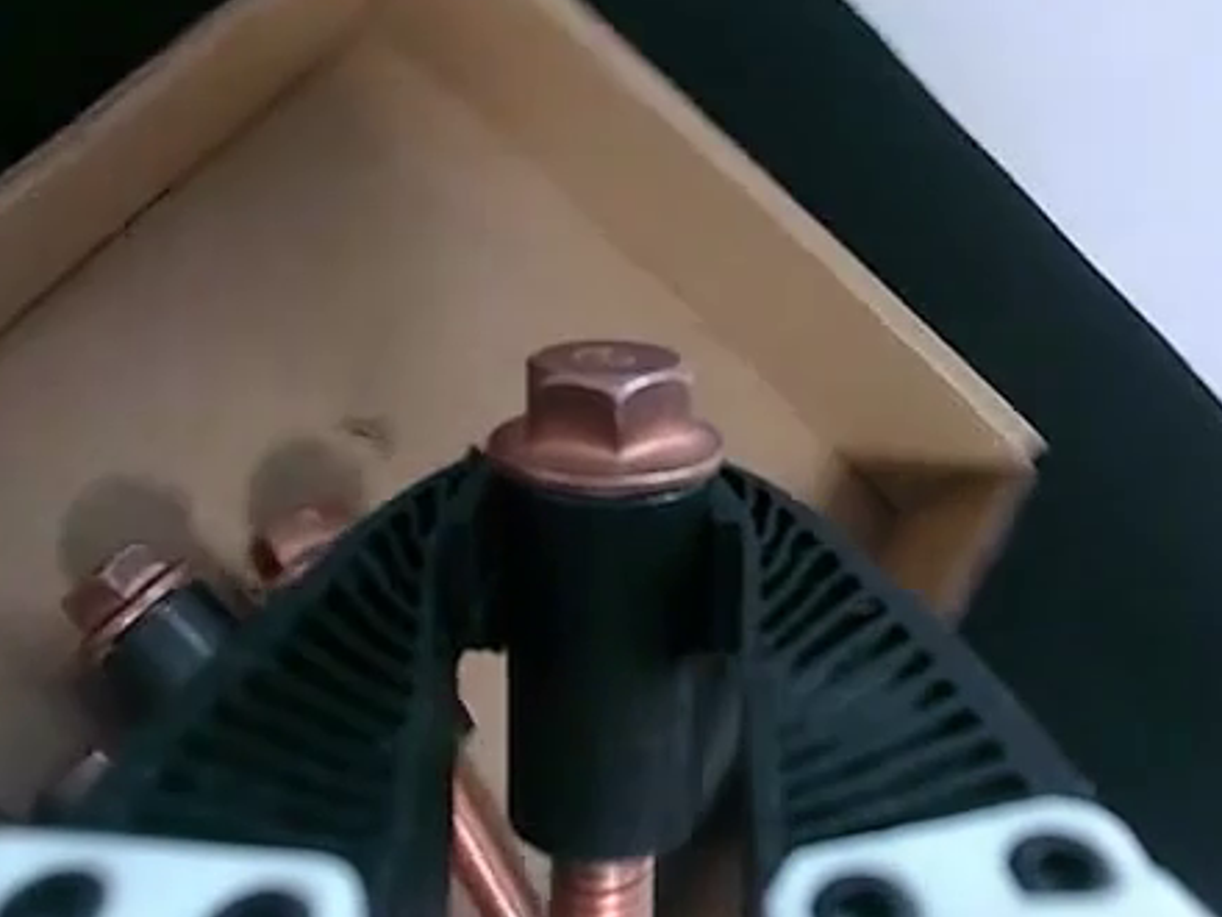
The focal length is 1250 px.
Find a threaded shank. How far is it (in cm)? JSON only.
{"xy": [604, 907], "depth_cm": 12.4}
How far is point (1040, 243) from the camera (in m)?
0.32
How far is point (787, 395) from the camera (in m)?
0.27
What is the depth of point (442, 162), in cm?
25.5
